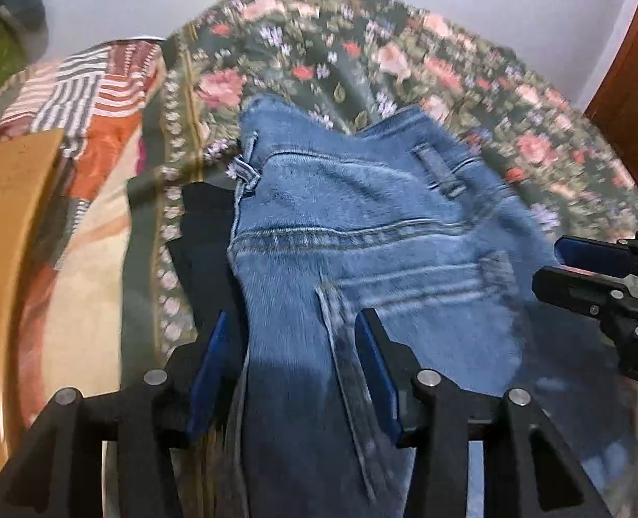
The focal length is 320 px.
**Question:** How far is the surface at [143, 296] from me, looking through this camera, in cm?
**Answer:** 19.5 centimetres.

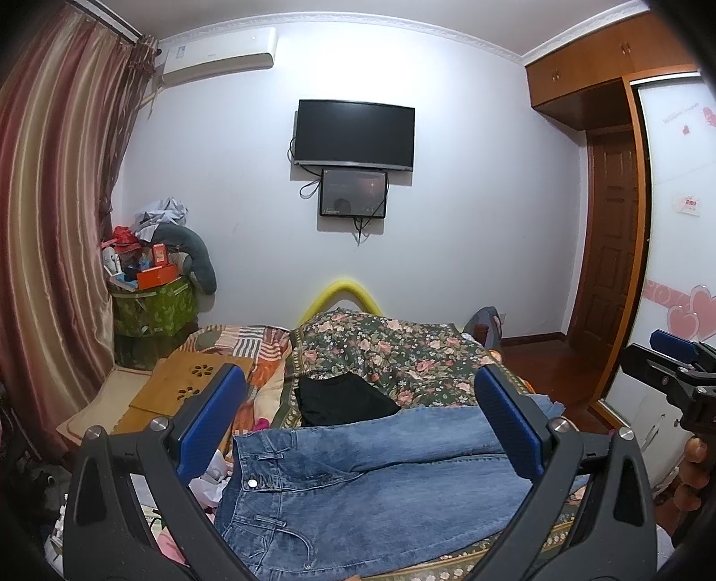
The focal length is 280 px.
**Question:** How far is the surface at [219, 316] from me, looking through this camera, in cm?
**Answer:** 174.3 centimetres.

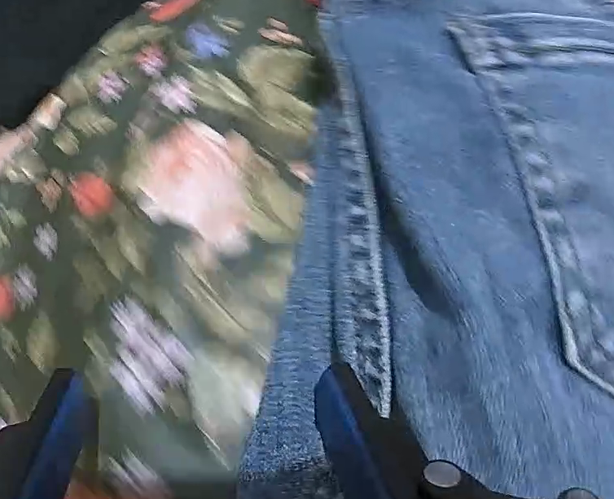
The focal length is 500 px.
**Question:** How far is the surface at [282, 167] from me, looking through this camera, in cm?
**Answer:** 17.0 centimetres.

